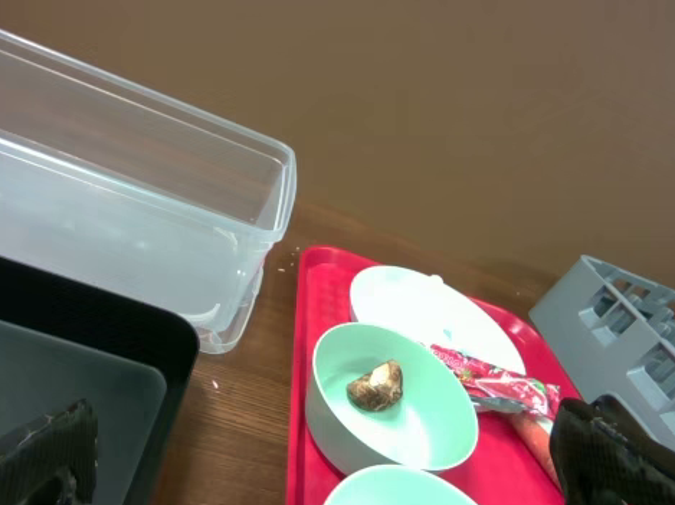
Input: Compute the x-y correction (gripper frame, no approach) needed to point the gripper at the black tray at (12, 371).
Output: left by 0.176 m, down by 0.098 m
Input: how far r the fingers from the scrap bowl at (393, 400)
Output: 0.254 m
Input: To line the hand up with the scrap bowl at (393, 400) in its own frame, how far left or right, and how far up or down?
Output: right by 0.047 m, down by 0.168 m
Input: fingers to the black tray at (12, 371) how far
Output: 0.240 m
